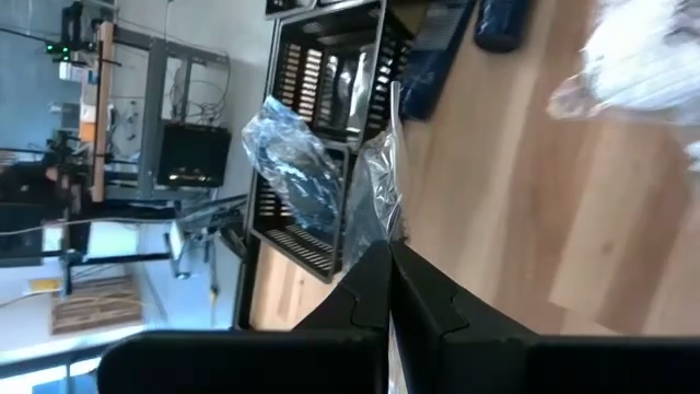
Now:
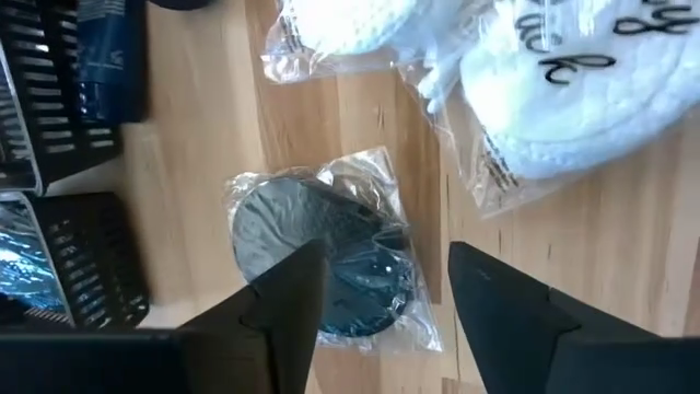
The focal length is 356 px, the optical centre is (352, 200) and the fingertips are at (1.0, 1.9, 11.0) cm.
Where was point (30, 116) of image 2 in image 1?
[371, 102]
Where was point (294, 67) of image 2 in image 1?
[576, 109]
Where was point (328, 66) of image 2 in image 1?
[606, 114]
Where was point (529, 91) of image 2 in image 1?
out of view
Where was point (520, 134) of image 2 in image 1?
out of view
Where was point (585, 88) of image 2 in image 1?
out of view
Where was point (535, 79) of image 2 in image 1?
out of view
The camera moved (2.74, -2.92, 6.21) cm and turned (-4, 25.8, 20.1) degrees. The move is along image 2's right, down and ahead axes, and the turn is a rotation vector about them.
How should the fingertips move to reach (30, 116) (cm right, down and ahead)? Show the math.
Same point in image 1: (371, 102)
Lens distortion: small
Without the rotation = (371, 102) rotated by (4, -25.8, -20.1) degrees = (158, 93)
Disparity in x = 158 - 30 = 128 px
Pixels from centre = 158 - 352 = -194 px
Depth = (focal length * move right - pixels from centre * move ahead) / disparity = (356 * 2.74 - (-194) * 6.21) / 128 = (975.44 - (-1204.74)) / 128 = 2180.18 / 128 = 17.0 cm
Right of the camera ~ -15.6 cm
Down from the camera ~ -4.1 cm
From the fingertips = (right, down, depth) - fingertips = (-15.6, -4.1, 17.0) - (1.0, 1.9, 11.0) = (-16.6, -6.0, 6.0) cm
Would the fingertips close on that exact spot? no
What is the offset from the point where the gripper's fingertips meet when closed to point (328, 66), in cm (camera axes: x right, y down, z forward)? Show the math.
Same point in image 1: (606, 114)
Lens distortion: small
Without the rotation = (606, 114) rotated by (4, -25.8, -20.1) degrees = (378, 58)
Disparity in x = 378 - 328 = 50 px
Pixels from centre = 378 - 352 = 26 px
Depth = (focal length * move right - pixels from centre * move ahead) / disparity = (356 * 2.74 - 26 * 6.21) / 50 = (975.44 - 161.46) / 50 = 813.98 / 50 = 16.3 cm
Right of the camera = (x - centre x) * depth / focal length = (328 - 352) * 16.3 / 356 = -1.1 cm
Down from the camera = (y - centre y) * depth / focal length = (66 - 200) * 16.3 / 356 = -6.1 cm
From the fingertips = (right, down, depth) - fingertips = (-1.1, -6.1, 16.3) - (1.0, 1.9, 11.0) = (-2.1, -8.0, 5.3) cm
Would the fingertips close on that exact spot? no
